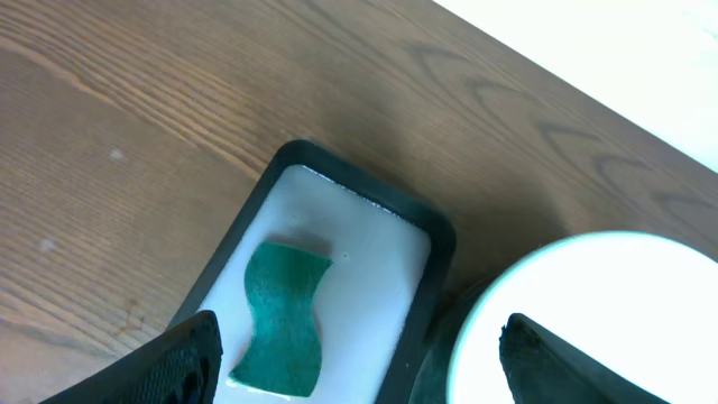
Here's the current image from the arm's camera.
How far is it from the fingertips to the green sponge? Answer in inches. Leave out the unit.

8.6

